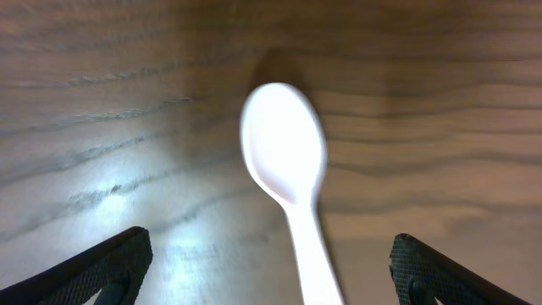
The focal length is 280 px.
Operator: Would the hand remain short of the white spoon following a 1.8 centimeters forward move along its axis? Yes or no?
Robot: Yes.
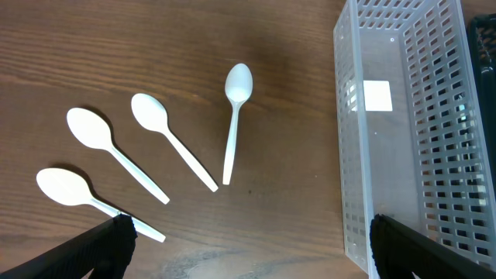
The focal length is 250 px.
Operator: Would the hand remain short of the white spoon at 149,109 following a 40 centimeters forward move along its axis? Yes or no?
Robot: No.
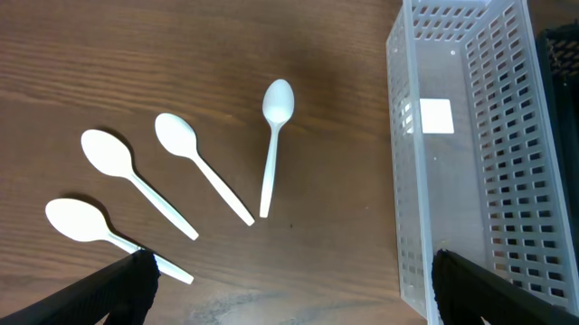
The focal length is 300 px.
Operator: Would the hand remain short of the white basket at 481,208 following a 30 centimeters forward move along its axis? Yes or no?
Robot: No.
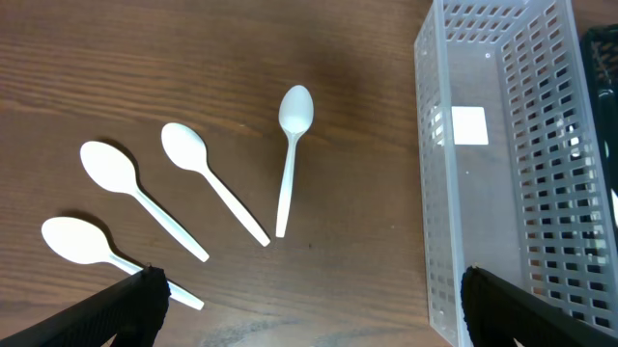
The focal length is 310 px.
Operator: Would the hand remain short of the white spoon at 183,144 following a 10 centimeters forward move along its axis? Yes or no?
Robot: Yes.
